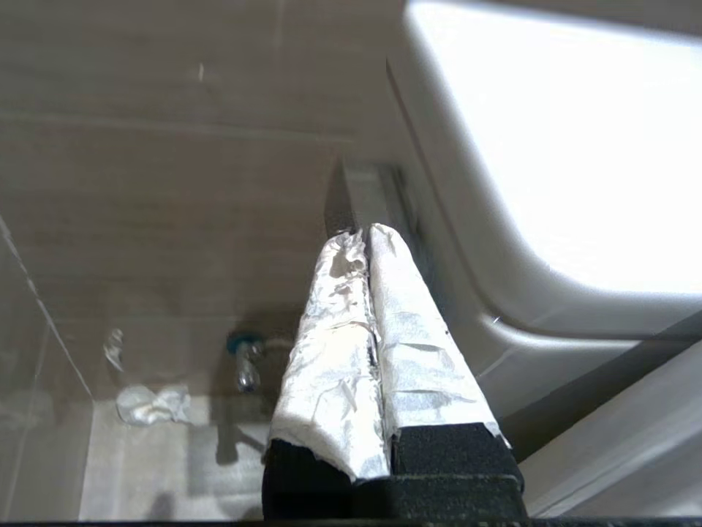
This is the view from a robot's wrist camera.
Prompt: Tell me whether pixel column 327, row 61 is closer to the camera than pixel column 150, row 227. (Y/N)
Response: Y.

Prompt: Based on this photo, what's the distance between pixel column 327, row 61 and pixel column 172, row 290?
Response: Approximately 32.5 centimetres.

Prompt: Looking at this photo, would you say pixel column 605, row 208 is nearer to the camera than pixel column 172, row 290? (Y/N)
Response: Y.

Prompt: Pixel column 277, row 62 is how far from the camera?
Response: Approximately 36.0 centimetres.

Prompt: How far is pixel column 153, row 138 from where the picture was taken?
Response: Approximately 38.8 centimetres.

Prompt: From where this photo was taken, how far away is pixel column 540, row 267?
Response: Approximately 14.9 centimetres.

